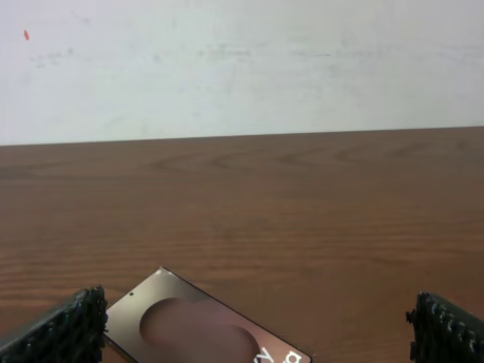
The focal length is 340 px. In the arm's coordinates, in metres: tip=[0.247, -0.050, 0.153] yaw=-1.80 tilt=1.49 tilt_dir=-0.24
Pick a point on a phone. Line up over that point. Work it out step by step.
Phone: at (178, 332)
Where the gripper would land: below the image
Offset right in the image ≈ -0.062 m
Offset up in the image ≈ 0.109 m
Image right, in the arm's axes = (cos(yaw), sin(yaw)) = (cos(-1.80), sin(-1.80)) = (-0.227, -0.974)
Image up, in the arm's axes = (-sin(yaw), cos(yaw)) = (0.974, -0.227)
Move = offset right × image right + offset up × image up = -0.062 × (-0.227, -0.974) + 0.109 × (0.974, -0.227) = (0.120, 0.036) m
Goal = tip + move = (0.247, -0.050) + (0.120, 0.036) = (0.367, -0.014) m
Length of the move = √(0.120² + 0.036²) = 0.125 m
Lined up to begin with (within 0.02 m)? 0.125 ≥ 0.02, so no
